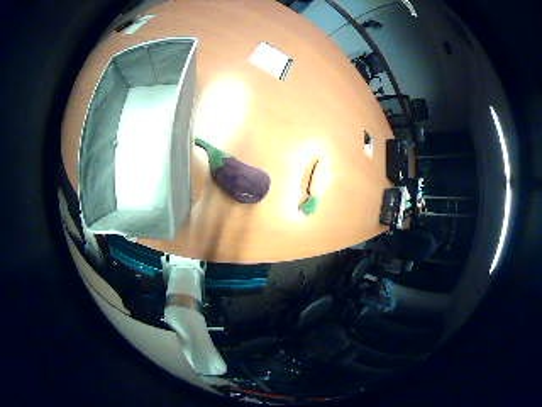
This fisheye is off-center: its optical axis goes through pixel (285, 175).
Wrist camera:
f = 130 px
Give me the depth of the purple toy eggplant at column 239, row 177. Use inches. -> 9.9 inches.
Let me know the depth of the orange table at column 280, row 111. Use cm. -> 40.0 centimetres.
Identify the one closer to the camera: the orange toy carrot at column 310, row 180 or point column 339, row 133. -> The orange toy carrot at column 310, row 180.
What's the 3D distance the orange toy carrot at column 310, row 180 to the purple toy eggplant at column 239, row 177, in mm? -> 275 millimetres.
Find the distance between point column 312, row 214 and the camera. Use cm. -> 47.6 centimetres.
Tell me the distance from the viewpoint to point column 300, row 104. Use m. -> 0.450 metres.
